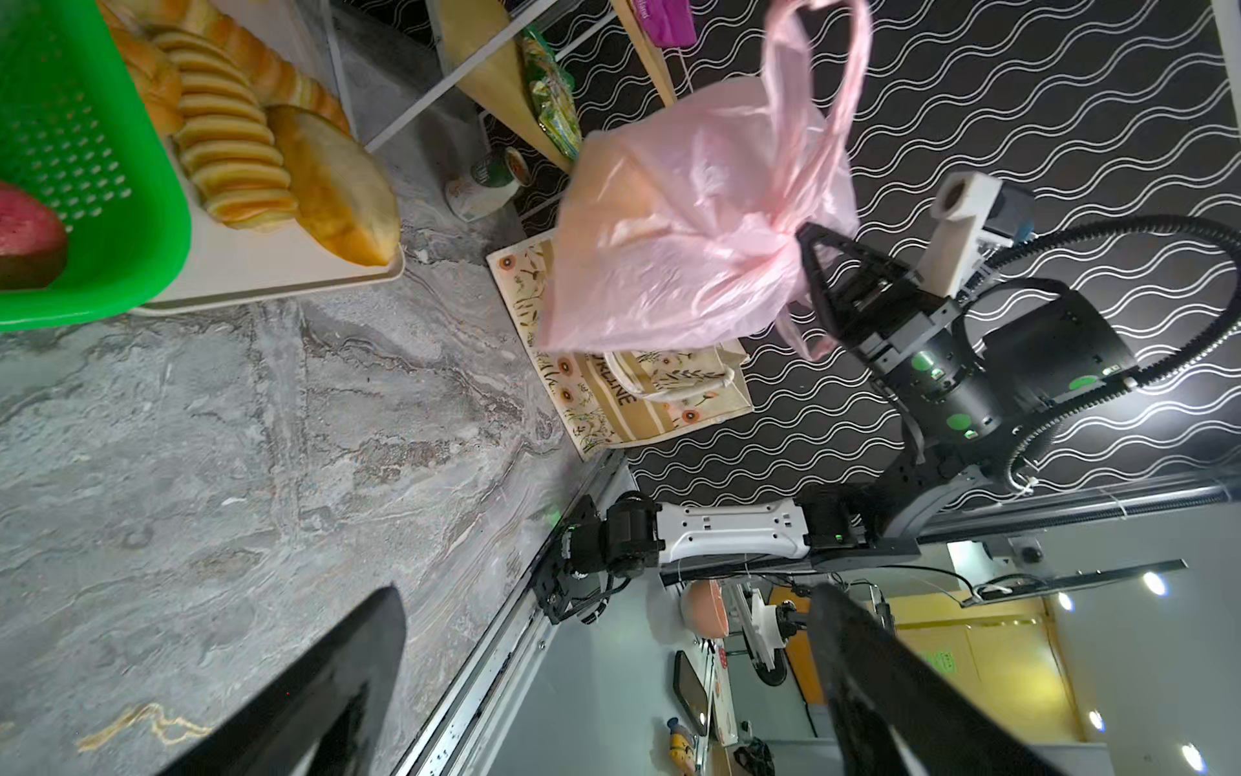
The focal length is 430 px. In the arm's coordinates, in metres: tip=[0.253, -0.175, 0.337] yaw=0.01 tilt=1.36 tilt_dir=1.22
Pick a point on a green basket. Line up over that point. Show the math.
Green basket: pixel (136, 205)
Where the gripper would land: (51, 698)
Error right in the image ≈ -0.110 m, ignoring height (the point only appears right of the landing spot because of the viewpoint)
Error up in the image ≈ 0.200 m
Image right, in the arm's axes = (cos(yaw), sin(yaw)) = (cos(0.01), sin(0.01)) = (1.000, 0.010)
Image up, in the arm's axes = (-sin(yaw), cos(yaw)) = (-0.010, 1.000)
Move = error right × image right + error up × image up = -0.110 × (1.000, 0.010) + 0.200 × (-0.010, 1.000) = (-0.112, 0.199) m
New position = tip + move = (0.253, -0.175) + (-0.112, 0.199) = (0.141, 0.024) m
Distance to move = √((-0.112)² + 0.199²) = 0.228 m
Lined up to begin with (within 0.02 m)? 0.228 ≥ 0.02, so no
